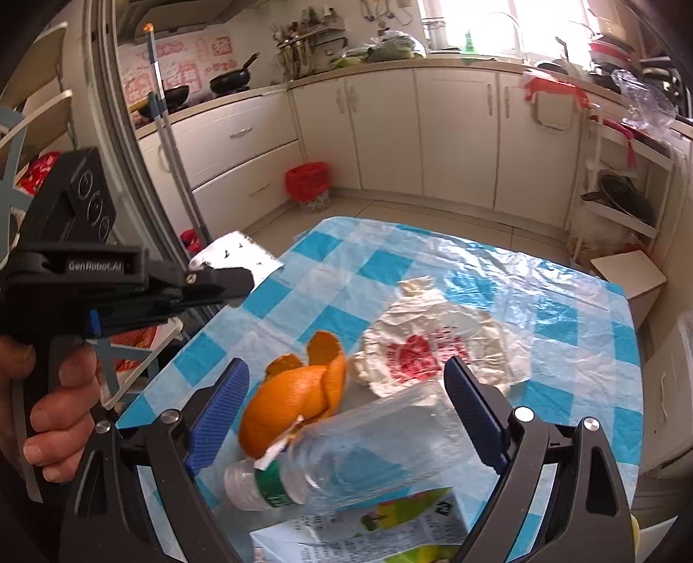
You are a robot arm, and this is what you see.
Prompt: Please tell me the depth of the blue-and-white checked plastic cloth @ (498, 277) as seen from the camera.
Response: Around 285 millimetres.

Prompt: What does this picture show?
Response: Grippers are held over a covered table with orange peel, an empty plastic bottle and crumpled packaging on it, in a kitchen with white cabinets.

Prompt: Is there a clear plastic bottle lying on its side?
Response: Yes, there is.

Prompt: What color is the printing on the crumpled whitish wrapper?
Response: Red

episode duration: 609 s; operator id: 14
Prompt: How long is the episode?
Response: 609 s

